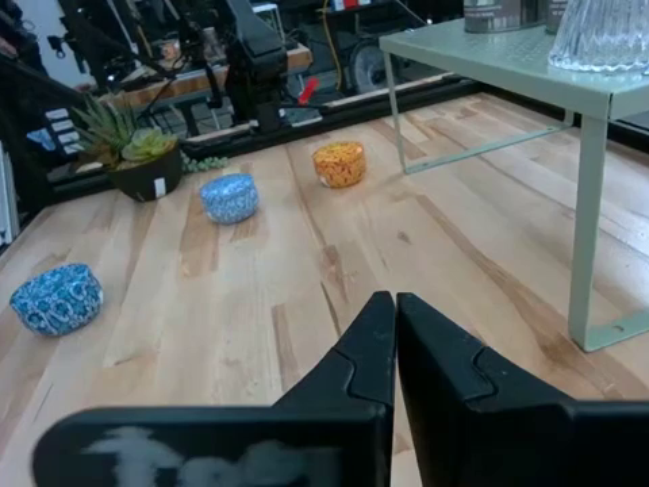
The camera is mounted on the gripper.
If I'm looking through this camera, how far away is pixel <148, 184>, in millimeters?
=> Roughly 604 mm.
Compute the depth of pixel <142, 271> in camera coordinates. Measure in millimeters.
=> I'd estimate 454 mm.
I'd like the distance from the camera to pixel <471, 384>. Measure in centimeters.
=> It's about 6.2 cm away.
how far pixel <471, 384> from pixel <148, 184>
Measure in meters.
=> Straight line: 0.607 m.
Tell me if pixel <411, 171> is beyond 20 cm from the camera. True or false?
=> true
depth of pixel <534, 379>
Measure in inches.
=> 2.5 in.
